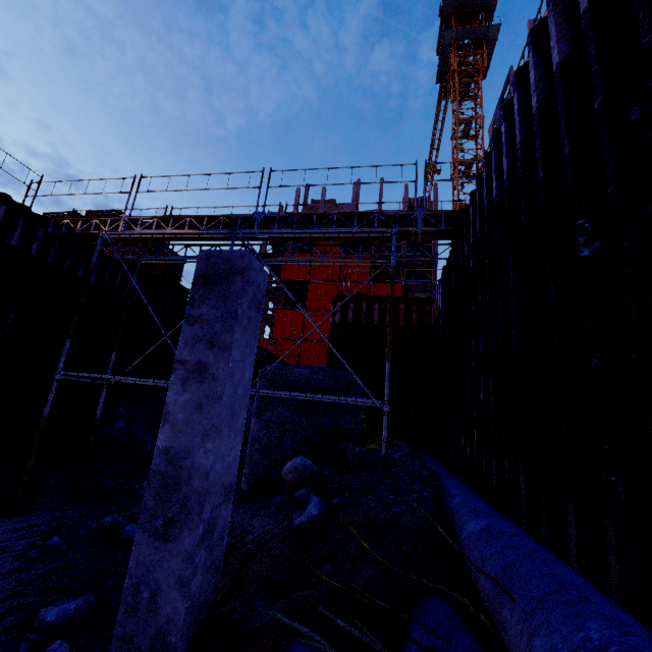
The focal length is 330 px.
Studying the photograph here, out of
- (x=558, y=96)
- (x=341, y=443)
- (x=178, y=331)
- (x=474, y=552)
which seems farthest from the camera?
(x=178, y=331)

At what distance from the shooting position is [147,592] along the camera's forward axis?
9.10 ft

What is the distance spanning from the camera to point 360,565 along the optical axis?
3426mm

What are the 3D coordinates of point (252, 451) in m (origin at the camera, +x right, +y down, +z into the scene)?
(-2.10, 3.58, 9.29)

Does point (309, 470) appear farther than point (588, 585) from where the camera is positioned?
Yes

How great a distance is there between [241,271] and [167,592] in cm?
296

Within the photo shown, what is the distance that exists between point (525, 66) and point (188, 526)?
22.0 feet

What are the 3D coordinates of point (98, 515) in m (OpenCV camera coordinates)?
(-5.15, 4.30, 7.37)

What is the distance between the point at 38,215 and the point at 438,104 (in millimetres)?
62993

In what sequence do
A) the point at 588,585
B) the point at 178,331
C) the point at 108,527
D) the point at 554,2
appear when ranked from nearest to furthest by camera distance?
the point at 588,585
the point at 554,2
the point at 108,527
the point at 178,331

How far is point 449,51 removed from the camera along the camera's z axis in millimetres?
35719

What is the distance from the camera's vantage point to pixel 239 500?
26.1 feet

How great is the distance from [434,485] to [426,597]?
2.31m

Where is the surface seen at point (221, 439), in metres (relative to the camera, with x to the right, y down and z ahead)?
(-1.01, 1.09, 3.14)

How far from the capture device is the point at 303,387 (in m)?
9.06

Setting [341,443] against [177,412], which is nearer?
[177,412]

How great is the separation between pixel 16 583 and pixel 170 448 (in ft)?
14.1

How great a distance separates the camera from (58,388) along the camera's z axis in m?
10.3

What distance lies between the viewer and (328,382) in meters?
9.20

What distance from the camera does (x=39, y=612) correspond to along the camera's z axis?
4.06m

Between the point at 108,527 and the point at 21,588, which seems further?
the point at 108,527

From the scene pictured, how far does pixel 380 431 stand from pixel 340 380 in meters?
2.64

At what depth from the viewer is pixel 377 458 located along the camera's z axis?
7.51 m
